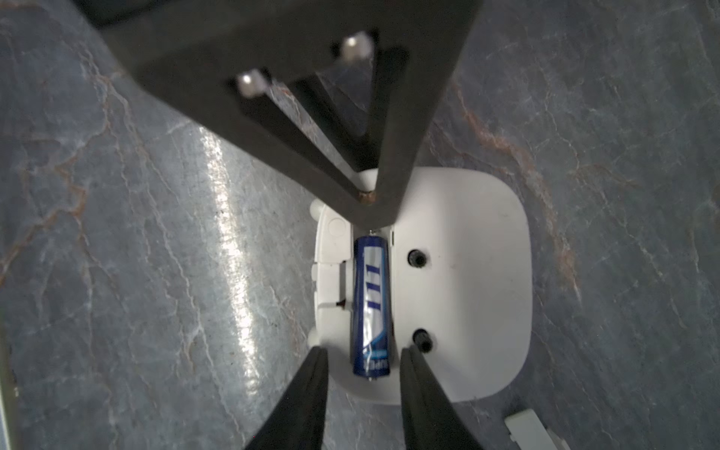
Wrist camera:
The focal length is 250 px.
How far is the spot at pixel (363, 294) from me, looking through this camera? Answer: around 9.7 centimeters
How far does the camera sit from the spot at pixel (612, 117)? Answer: around 15.1 centimeters
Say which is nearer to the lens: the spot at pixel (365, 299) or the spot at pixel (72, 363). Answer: the spot at pixel (365, 299)
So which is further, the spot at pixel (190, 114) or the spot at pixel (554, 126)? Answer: the spot at pixel (554, 126)
